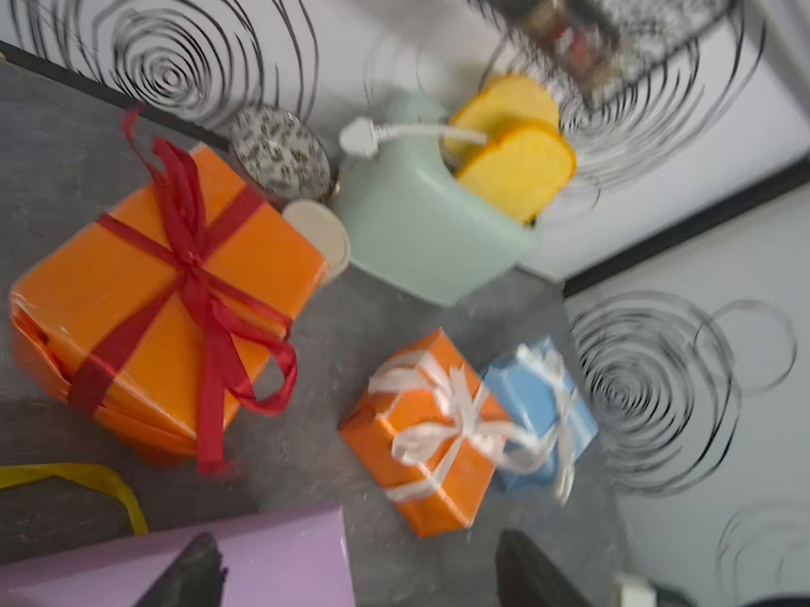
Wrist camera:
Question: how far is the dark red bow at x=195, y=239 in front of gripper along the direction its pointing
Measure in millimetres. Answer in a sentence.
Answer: The fingertips would draw even with the dark red bow at x=195, y=239 after a forward move of 224mm.

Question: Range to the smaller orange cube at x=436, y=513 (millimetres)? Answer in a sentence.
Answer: The smaller orange cube at x=436, y=513 appears at a camera distance of 401mm.

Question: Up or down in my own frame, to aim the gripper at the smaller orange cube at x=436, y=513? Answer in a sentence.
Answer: In the tool frame, pointing straight at the smaller orange cube at x=436, y=513 requires the gripper to move down.

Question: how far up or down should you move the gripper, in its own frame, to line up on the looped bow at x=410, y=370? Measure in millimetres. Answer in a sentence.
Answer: In the gripper frame, the vertical correction needed to align with the looped bow at x=410, y=370 is 155mm down.

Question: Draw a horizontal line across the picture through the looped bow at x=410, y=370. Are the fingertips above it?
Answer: No.

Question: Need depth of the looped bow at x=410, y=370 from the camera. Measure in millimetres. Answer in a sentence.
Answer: The looped bow at x=410, y=370 appears at a camera distance of 419mm.

